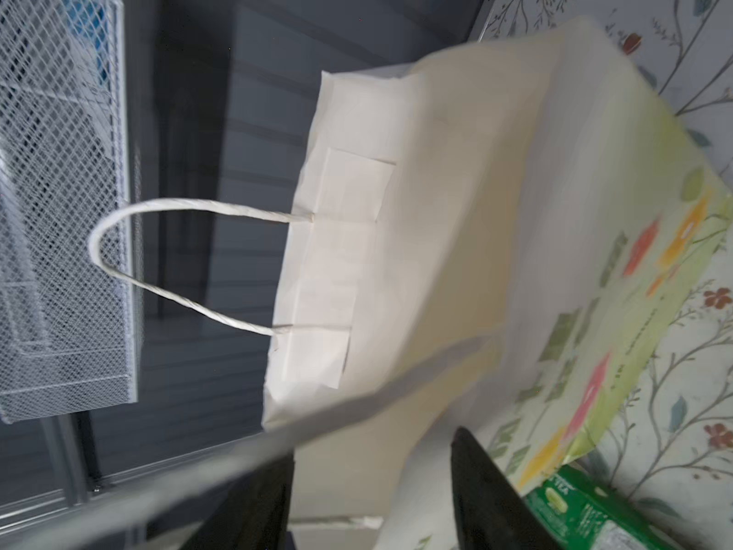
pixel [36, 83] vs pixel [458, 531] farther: pixel [36, 83]
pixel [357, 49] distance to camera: 0.362 metres
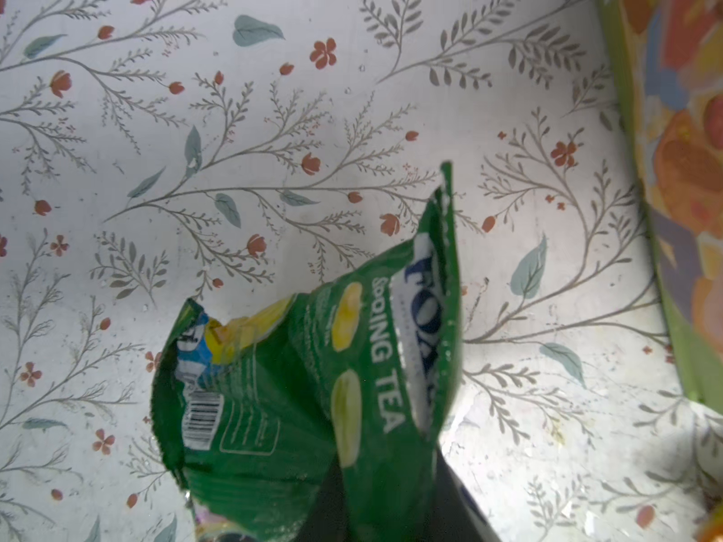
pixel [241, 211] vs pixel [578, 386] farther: pixel [241, 211]
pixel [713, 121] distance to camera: 0.086 metres
